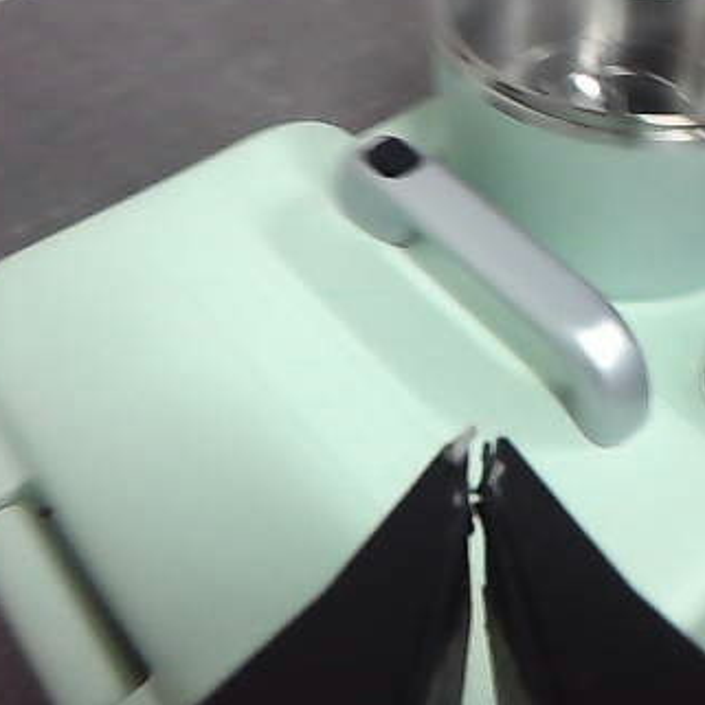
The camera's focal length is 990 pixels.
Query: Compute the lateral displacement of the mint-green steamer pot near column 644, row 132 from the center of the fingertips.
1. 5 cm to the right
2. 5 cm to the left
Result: 1. 5 cm to the right
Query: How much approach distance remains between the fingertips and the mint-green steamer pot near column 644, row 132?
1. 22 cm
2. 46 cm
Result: 1. 22 cm
